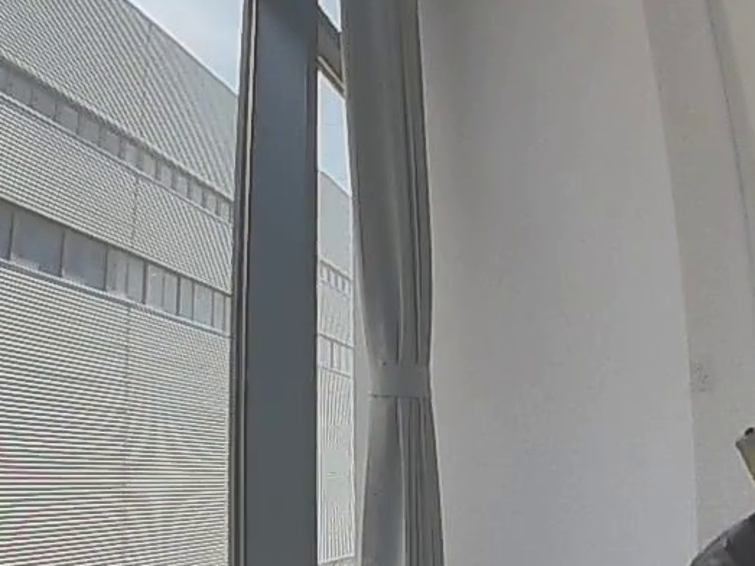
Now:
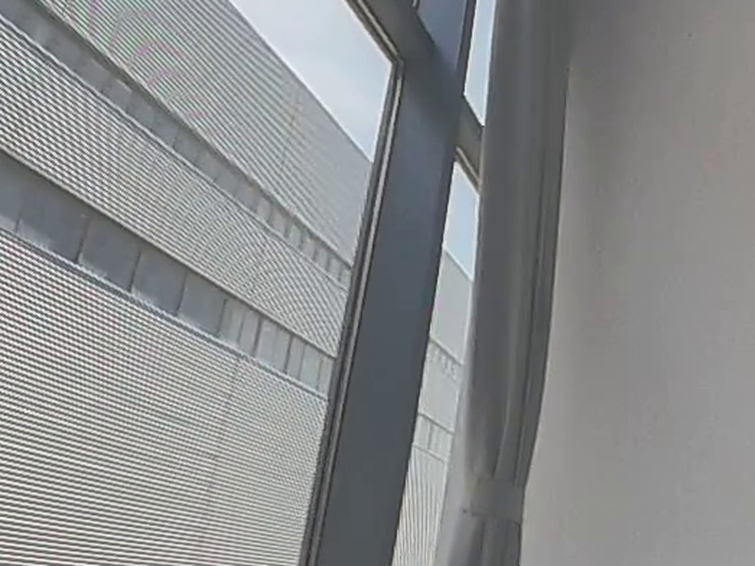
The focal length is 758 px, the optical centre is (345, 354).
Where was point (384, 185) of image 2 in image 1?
[253, 109]
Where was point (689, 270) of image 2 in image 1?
[552, 143]
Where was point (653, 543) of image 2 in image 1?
[555, 399]
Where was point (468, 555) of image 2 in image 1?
[386, 433]
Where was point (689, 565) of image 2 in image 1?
[591, 413]
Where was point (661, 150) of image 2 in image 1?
[512, 34]
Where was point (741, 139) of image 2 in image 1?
[586, 14]
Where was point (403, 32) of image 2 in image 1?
out of view
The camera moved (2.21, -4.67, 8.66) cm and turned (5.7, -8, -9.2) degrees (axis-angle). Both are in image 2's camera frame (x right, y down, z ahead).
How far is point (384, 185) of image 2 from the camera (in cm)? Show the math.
In image 1: (253, 109)
Lens distortion: too large to triangulate
Depth by eye ≈ 149.3 cm
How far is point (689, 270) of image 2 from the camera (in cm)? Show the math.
In image 1: (552, 143)
Lens distortion: too large to triangulate
Depth by eye ≈ 183.3 cm
